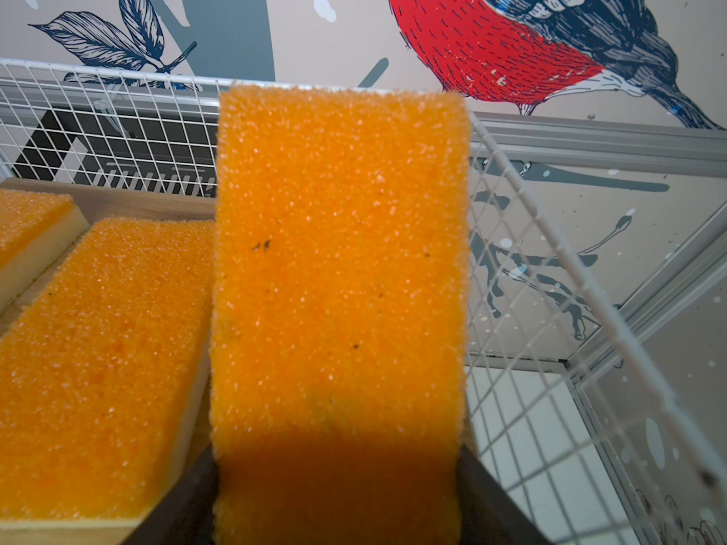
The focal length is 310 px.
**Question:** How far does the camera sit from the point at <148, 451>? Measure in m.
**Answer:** around 0.082 m

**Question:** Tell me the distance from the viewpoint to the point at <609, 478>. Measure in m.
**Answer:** around 0.521 m

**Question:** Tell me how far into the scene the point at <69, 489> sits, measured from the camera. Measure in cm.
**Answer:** around 7.5 cm

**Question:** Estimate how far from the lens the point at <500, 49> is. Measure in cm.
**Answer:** around 31.7 cm

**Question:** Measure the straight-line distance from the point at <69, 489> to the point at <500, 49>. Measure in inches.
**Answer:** around 16.4 in

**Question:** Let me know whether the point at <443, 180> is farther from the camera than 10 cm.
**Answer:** nope

